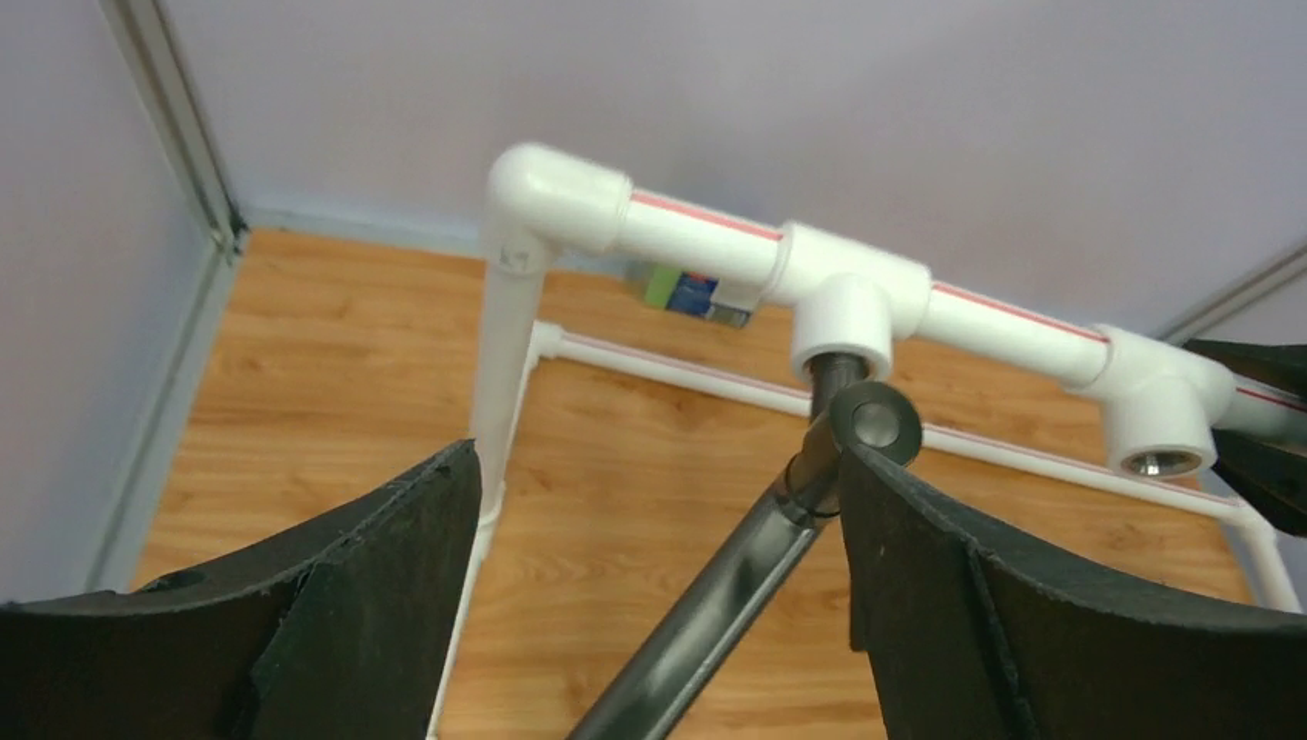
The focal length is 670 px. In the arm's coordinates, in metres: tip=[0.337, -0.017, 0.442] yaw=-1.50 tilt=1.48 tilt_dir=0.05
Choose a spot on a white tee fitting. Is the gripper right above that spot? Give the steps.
White tee fitting: at (1164, 389)
Going straight down, the gripper lands at: (511, 706)
Offset right in the image ≈ 0.226 m
Offset up in the image ≈ 0.080 m
Image right, in the arm's axes = (cos(yaw), sin(yaw)) = (cos(-1.50), sin(-1.50)) = (0.071, -0.997)
Image up, in the arm's axes = (-sin(yaw), cos(yaw)) = (0.997, 0.071)
Move = offset right × image right + offset up × image up = 0.226 × (0.071, -0.997) + 0.080 × (0.997, 0.071) = (0.096, -0.220) m
New position = tip + move = (0.337, -0.017) + (0.096, -0.220) = (0.433, -0.237) m
Distance to move = √(0.096² + (-0.220)²) = 0.240 m
Lined up (within 0.02 m)? 0.240 ≥ 0.02, so no
